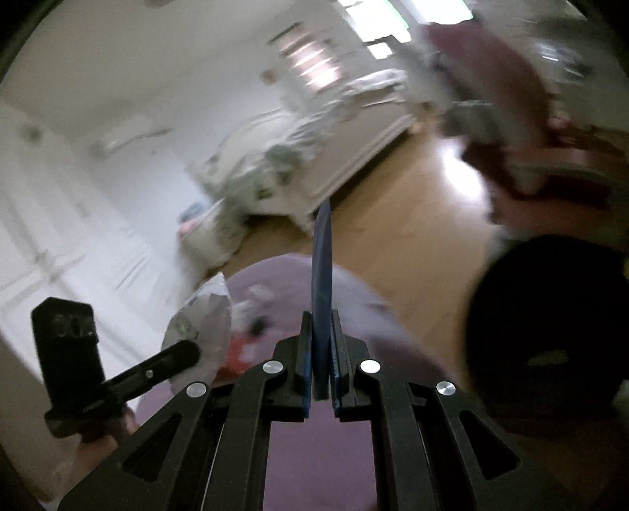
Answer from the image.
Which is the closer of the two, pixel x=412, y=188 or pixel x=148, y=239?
Pixel x=412, y=188.
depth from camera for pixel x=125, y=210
208 cm.
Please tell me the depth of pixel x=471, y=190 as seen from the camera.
112 cm.
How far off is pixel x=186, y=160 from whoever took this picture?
296 cm.
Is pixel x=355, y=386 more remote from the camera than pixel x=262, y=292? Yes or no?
No.
